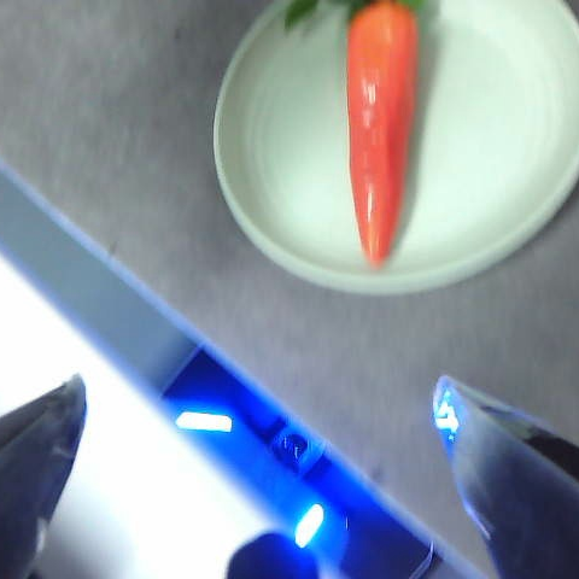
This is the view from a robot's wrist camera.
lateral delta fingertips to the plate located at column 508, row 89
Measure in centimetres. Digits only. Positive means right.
13.0
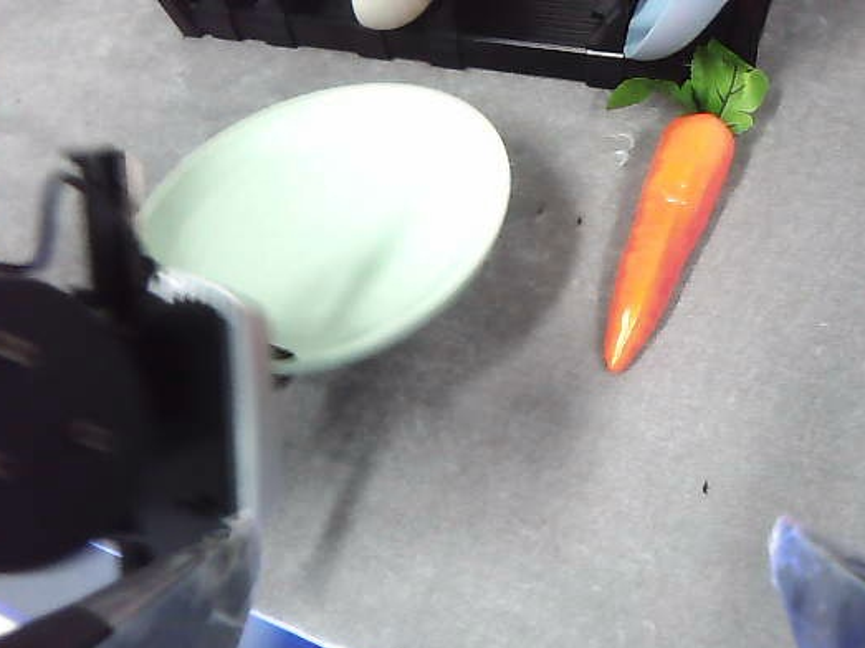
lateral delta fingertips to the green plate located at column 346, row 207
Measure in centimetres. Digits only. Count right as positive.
-9.4
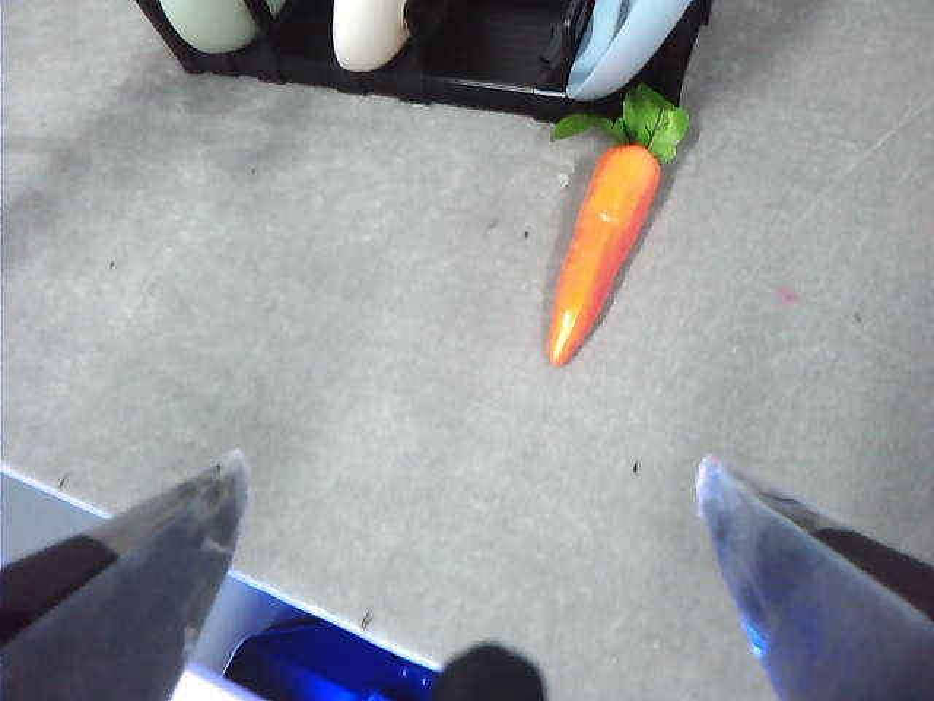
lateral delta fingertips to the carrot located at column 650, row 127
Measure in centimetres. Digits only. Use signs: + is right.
10.6
